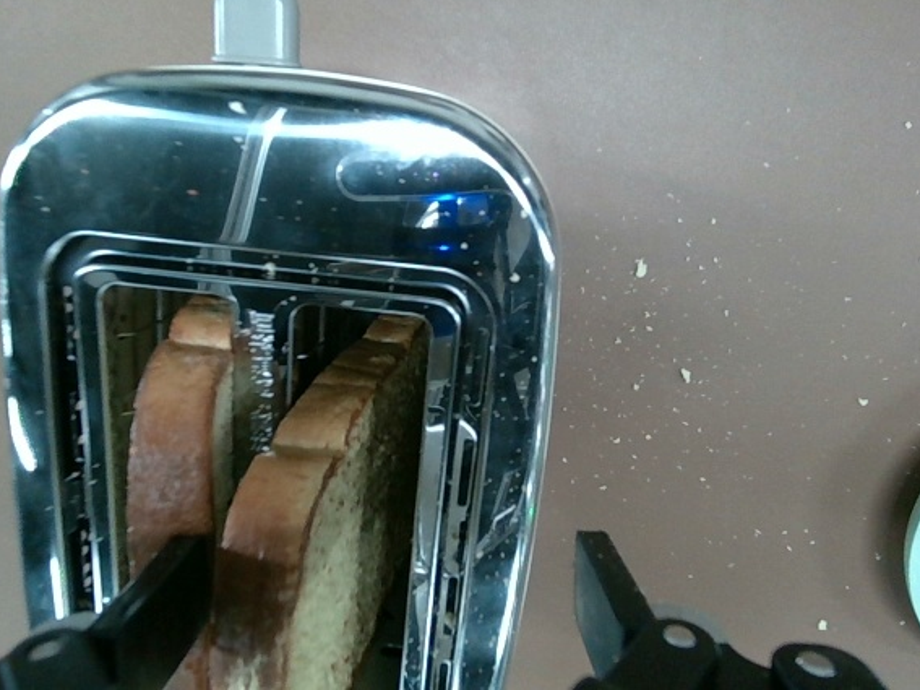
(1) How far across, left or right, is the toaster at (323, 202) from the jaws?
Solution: left: 0.016 m
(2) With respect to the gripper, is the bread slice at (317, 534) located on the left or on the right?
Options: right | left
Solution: left
